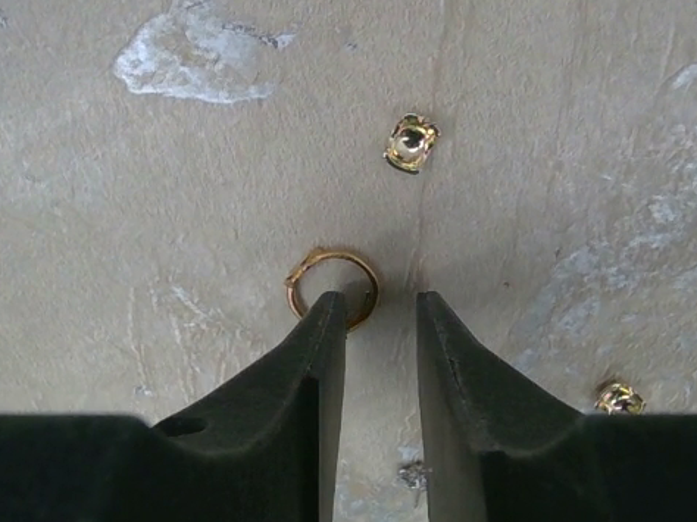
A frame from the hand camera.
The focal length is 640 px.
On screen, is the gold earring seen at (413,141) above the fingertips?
Yes.
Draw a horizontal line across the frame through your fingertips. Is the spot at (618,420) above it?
No.
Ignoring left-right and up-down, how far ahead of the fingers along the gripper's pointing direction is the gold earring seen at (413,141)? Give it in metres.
0.020 metres forward.
